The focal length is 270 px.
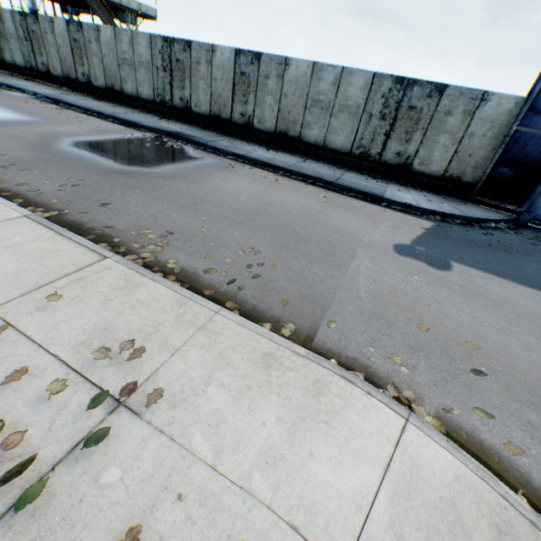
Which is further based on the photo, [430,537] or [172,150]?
[172,150]

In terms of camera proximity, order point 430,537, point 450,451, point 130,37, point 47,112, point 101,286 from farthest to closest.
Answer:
point 130,37 > point 47,112 > point 101,286 > point 450,451 > point 430,537

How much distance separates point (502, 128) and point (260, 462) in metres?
12.4

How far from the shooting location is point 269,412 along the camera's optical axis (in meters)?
2.42

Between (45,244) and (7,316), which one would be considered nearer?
(7,316)

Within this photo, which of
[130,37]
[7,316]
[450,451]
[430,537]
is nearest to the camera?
[430,537]

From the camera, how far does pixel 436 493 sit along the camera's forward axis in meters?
2.12

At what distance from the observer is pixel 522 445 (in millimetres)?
2791

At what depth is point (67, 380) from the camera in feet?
7.48

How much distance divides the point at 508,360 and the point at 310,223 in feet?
14.4

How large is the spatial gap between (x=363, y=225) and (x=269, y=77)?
347 inches

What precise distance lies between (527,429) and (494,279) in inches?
151

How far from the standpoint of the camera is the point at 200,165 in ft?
29.8

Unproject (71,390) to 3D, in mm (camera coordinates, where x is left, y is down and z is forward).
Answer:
(1685, 1019, 2289)

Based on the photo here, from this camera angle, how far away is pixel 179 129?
41.0 feet

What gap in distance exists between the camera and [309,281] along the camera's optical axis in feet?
15.0

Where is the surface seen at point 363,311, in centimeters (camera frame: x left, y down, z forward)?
(-142, 63, 415)

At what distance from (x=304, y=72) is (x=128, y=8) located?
97.5 ft

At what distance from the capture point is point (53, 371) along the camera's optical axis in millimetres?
2398

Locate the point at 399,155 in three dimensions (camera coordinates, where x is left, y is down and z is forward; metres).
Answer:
(-5.16, -4.59, 10.83)

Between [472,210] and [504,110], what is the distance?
10.8 feet

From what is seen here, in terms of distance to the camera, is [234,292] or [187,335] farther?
[234,292]

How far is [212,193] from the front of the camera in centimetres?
717
